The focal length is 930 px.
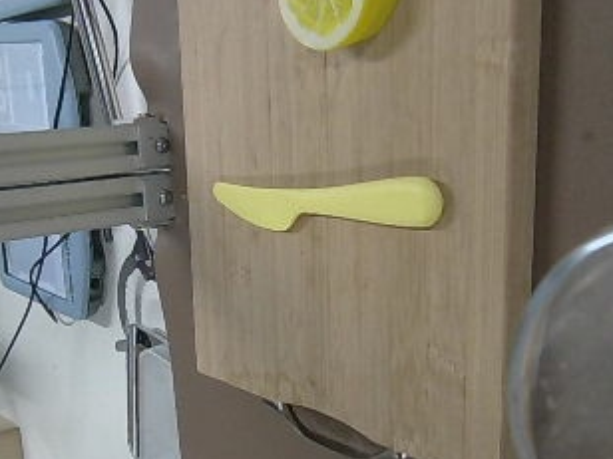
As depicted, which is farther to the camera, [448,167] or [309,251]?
[309,251]

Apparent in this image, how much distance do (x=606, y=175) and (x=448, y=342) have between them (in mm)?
99

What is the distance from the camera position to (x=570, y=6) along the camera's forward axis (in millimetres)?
368

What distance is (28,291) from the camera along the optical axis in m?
1.013

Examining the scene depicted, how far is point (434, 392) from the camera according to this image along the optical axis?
423mm

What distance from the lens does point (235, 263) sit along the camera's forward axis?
53.2 cm

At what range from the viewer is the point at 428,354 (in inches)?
16.67

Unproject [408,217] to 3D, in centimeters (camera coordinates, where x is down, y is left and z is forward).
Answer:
(-0.5, -4.4, 41.2)

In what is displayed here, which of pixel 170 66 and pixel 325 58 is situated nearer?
pixel 325 58

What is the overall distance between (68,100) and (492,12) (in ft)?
1.903

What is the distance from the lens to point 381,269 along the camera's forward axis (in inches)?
17.33

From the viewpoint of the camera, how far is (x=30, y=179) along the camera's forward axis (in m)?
0.536

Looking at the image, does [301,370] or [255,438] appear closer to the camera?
[301,370]

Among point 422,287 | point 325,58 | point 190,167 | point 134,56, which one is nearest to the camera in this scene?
point 422,287

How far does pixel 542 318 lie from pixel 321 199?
1.007ft

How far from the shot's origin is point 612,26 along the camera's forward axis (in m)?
0.356

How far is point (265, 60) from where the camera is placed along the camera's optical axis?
48.7 centimetres

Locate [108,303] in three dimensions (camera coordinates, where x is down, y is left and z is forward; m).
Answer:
(0.075, 0.202, 0.929)

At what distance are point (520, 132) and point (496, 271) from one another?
56 millimetres

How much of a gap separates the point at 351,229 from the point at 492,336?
0.305 ft

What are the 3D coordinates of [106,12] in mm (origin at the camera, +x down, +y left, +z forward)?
(-185, 171, 800)

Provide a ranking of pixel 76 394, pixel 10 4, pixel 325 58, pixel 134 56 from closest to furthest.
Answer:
pixel 325 58
pixel 134 56
pixel 10 4
pixel 76 394

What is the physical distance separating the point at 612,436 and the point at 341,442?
35.7 centimetres
